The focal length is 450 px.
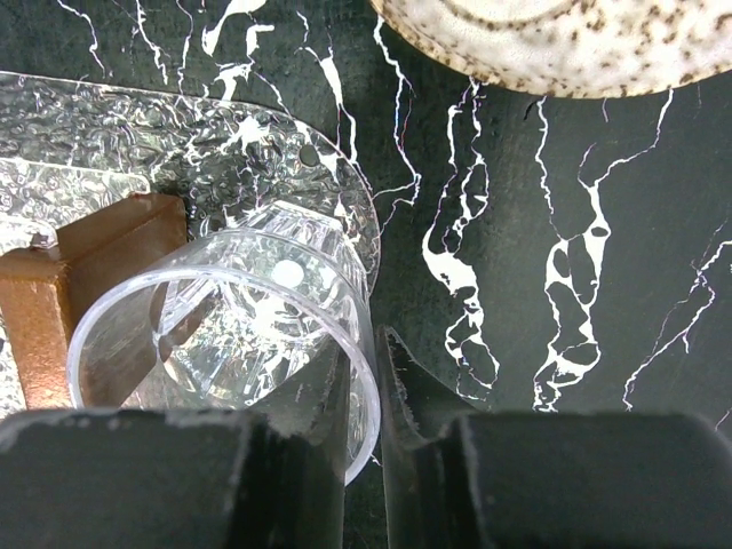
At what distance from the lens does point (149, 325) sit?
0.144 meters

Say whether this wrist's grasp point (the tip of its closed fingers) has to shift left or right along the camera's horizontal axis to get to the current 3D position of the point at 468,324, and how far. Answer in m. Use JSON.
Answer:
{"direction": "right", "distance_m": 0.048}

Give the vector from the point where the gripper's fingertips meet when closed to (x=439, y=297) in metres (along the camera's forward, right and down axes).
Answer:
(0.057, 0.034, -0.011)

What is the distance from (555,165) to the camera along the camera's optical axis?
7.06 inches

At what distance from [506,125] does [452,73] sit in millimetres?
29

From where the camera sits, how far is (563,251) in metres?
0.194

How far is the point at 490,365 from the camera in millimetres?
221

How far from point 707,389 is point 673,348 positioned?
33 mm

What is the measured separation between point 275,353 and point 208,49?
0.121 m

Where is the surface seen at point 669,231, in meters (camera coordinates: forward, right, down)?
(0.188, 0.127, -0.020)

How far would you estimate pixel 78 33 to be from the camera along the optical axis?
0.167 m

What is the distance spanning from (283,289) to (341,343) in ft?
0.064

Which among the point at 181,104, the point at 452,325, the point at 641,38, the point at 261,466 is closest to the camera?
the point at 261,466

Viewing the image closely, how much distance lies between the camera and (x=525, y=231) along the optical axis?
0.191 meters

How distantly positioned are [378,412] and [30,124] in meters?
0.183

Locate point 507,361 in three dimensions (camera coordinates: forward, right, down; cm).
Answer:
(21.9, 6.7, 4.0)

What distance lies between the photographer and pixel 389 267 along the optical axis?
20.1cm

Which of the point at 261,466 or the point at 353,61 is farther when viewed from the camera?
the point at 353,61

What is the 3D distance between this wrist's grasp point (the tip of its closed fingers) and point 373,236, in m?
0.059

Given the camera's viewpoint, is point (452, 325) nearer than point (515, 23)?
No

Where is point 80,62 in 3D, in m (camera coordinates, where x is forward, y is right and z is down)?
(0.172, -0.112, -0.084)

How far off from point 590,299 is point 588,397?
57mm

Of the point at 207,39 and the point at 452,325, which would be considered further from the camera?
the point at 452,325

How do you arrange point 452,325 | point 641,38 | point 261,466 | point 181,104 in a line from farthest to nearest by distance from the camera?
point 452,325
point 181,104
point 641,38
point 261,466

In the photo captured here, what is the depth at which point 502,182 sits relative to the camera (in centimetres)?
18.3

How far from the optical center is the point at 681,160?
0.578 ft

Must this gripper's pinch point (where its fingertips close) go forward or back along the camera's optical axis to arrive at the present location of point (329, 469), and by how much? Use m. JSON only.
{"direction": "back", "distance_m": 0.069}
